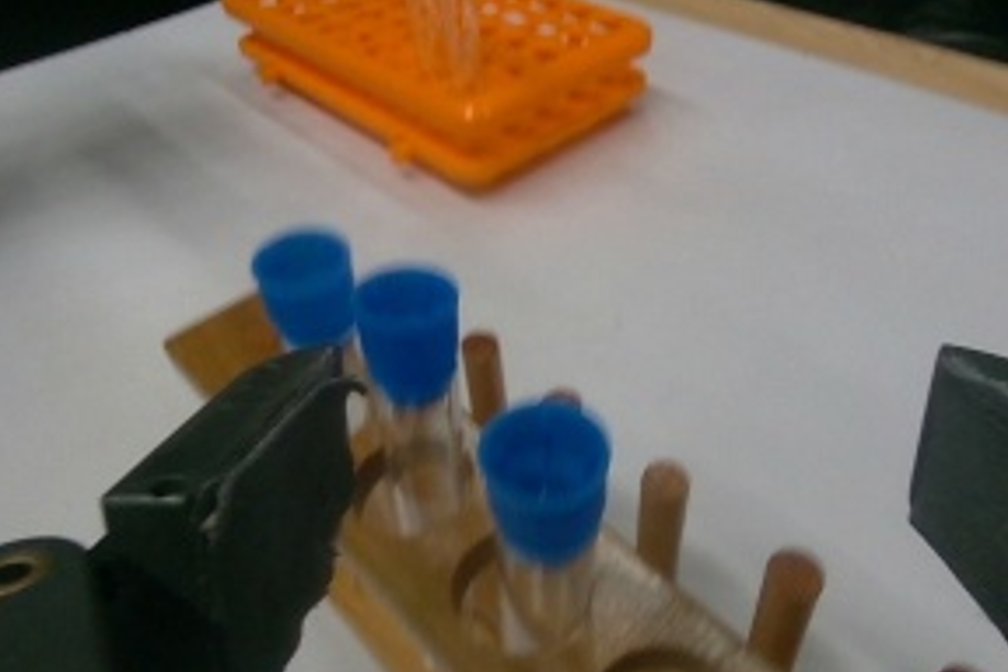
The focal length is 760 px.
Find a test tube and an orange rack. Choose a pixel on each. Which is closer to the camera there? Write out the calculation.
Test tube: at (544, 446), depth ≈ 9.7 cm
Orange rack: at (330, 40), depth ≈ 39.1 cm
Comparison: 9.7 < 39.1
Answer: test tube
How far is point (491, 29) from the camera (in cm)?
38.4
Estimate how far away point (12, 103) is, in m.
0.470
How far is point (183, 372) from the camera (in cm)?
17.0
